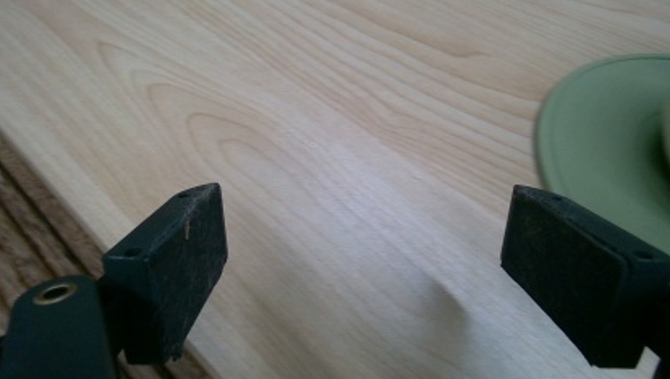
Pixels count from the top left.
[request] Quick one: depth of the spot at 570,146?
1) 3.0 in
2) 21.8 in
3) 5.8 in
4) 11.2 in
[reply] 3
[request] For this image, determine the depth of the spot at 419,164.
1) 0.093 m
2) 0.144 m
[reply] 2
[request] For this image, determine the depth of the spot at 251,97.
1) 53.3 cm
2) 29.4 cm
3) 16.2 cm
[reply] 3
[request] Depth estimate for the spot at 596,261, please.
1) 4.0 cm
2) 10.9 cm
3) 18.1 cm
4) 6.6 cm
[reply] 4
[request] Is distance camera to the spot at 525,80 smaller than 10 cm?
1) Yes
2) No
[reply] 2
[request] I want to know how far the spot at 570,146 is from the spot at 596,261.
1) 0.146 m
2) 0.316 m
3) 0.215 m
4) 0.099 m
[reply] 4
